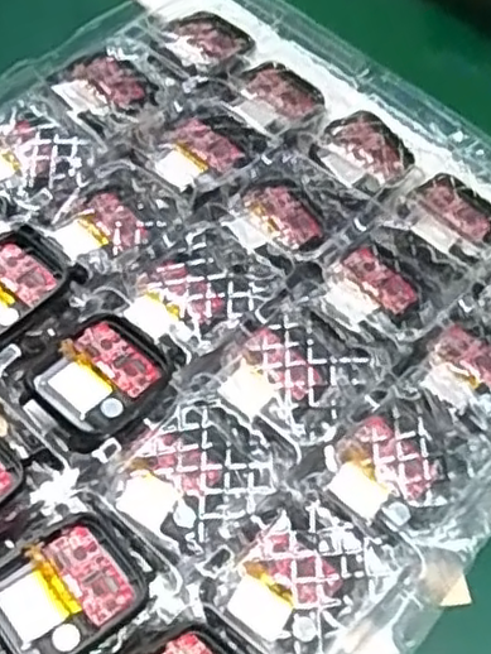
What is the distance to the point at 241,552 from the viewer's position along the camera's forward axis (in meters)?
0.26

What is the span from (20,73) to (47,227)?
0.08 m

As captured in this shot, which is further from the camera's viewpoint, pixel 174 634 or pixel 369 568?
pixel 369 568

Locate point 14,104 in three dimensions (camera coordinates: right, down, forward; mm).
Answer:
(-100, -96, 347)

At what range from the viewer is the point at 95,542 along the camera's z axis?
9.82 inches

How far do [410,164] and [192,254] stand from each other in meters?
0.11

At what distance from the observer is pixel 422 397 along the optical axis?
29.3 centimetres

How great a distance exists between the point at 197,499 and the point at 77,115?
0.18 metres

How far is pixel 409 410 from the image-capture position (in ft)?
0.95

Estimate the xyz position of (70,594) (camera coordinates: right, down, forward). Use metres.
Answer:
(-0.052, 0.079, 0.240)

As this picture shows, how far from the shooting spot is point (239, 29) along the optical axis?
15.60 inches

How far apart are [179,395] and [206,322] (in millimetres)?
33

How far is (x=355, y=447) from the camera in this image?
283mm

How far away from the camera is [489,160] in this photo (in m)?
0.36

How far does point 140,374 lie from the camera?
281mm

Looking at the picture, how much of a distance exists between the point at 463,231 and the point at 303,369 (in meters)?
0.11

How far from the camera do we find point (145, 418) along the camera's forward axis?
0.27 m

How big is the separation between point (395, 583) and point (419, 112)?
21.1 cm

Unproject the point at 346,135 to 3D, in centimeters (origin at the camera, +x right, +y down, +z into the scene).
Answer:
(4.4, -8.5, 36.3)
